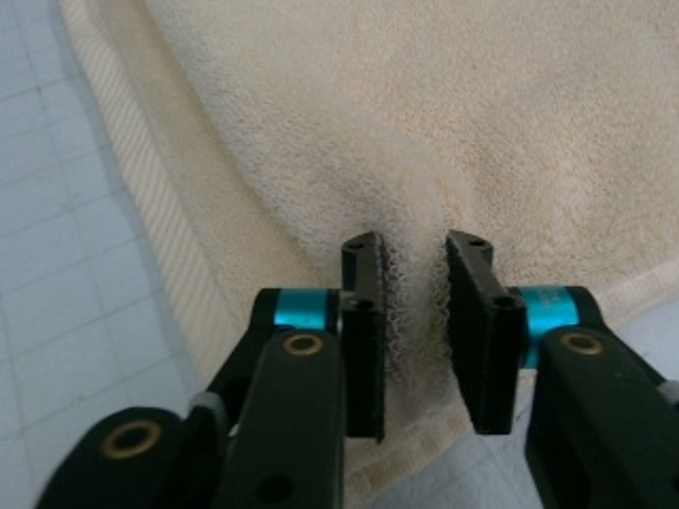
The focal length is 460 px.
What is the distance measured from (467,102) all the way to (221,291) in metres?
0.097

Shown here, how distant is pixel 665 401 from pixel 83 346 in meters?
0.123

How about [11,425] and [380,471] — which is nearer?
[380,471]

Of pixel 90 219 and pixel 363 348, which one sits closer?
pixel 363 348

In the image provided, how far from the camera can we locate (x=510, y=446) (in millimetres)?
103

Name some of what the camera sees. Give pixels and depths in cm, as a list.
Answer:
- towel (414, 308): 9.6 cm

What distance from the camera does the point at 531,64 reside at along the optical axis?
0.156 metres

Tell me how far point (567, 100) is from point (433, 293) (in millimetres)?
88

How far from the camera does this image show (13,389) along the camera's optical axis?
11.5 centimetres

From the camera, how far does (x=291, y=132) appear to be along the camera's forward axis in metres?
0.128

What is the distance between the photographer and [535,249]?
11.2 cm

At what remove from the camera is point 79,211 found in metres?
0.140

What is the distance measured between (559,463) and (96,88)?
176mm

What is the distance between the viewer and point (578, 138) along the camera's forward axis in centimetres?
13.0

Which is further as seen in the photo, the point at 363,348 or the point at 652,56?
the point at 652,56

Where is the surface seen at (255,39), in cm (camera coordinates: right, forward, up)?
(-2.9, 16.0, 7.4)

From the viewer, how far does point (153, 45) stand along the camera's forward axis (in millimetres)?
171

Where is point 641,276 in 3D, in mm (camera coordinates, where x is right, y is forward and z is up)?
(72, 105, -5)
